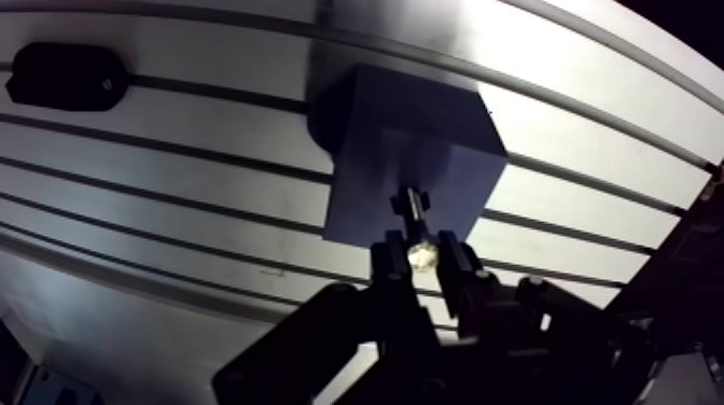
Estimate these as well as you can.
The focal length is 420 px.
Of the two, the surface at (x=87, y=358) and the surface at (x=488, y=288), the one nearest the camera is the surface at (x=488, y=288).
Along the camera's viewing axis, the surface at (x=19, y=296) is 42.2cm out.
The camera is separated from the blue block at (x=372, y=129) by 17.6cm.
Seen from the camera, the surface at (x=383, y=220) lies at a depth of 20.7cm.
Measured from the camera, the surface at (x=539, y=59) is 21.1cm away.
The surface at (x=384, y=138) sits 17.8cm from the camera.
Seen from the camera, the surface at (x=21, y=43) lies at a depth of 21.5cm.
